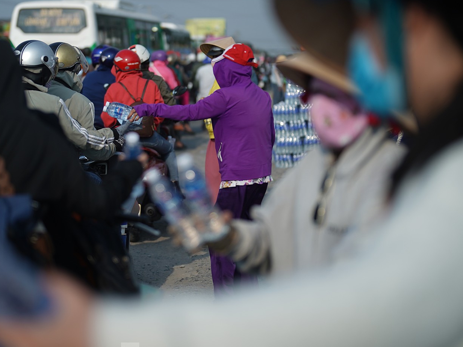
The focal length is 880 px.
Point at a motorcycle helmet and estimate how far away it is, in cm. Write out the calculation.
Pixel: (37, 61)
Edges: (23, 41), (50, 81)
Span in pixels = sqrt((50 - 23)**2 + (81 - 41)**2) = 48 px
True span ~ 24.4 cm
Distance from the camera = focal length * true span / span in pixels = 880 * 24.4 / 48 = 447.3 cm
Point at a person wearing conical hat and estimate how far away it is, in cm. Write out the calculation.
Pixel: (320, 182)
Edges: (280, 273), (355, 89)
Span in pixels = sqrt((355 - 280)**2 + (273 - 89)**2) = 199 px
True span ~ 44.5 cm
Distance from the camera = focal length * true span / span in pixels = 880 * 44.5 / 199 = 196.8 cm
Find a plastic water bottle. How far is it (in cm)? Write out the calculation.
Pixel: (200, 200)
Edges: (180, 155), (217, 240)
Span in pixels = sqrt((217 - 180)**2 + (240 - 155)**2) = 93 px
True span ~ 20.9 cm
Distance from the camera = focal length * true span / span in pixels = 880 * 20.9 / 93 = 197.8 cm
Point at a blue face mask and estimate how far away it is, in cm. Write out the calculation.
Pixel: (374, 79)
Edges: (351, 36), (394, 110)
Span in pixels = sqrt((394 - 351)**2 + (110 - 36)**2) = 86 px
True span ~ 15.6 cm
Distance from the camera = focal length * true span / span in pixels = 880 * 15.6 / 86 = 159.6 cm
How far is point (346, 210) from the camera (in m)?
1.840
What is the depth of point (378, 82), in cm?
158.6
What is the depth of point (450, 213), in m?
1.371
